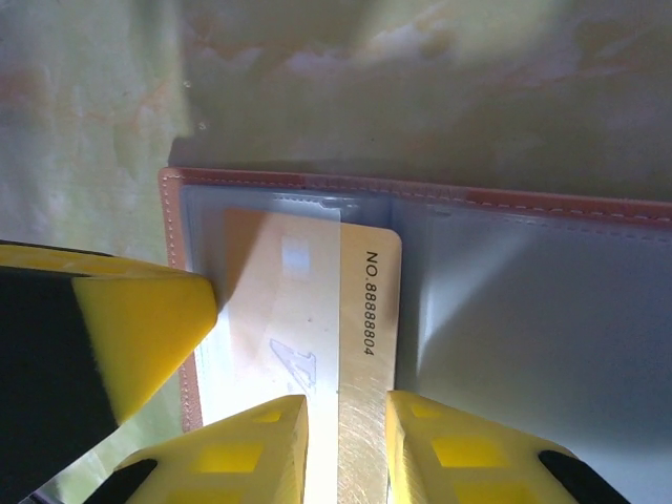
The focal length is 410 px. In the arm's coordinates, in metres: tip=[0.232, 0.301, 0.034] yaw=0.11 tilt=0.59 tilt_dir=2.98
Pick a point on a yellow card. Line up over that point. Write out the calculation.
Yellow card: at (368, 305)
Where the gripper would land: (375, 383)
Offset right in the picture ≈ -0.002 m
Offset up in the picture ≈ 0.021 m
Picture right, in the arm's axes = (cos(yaw), sin(yaw)) = (cos(0.11), sin(0.11)) = (0.994, 0.110)
Picture up, in the arm's axes = (-sin(yaw), cos(yaw)) = (-0.110, 0.994)
Move = offset right × picture right + offset up × picture up = -0.002 × (0.994, 0.110) + 0.021 × (-0.110, 0.994) = (-0.004, 0.021) m
Goal = tip + move = (0.232, 0.301) + (-0.004, 0.021) = (0.228, 0.322) m
Distance to move = √((-0.004)² + 0.021²) = 0.021 m
Lined up already (within 0.02 m)? 0.021 ≥ 0.02, so no
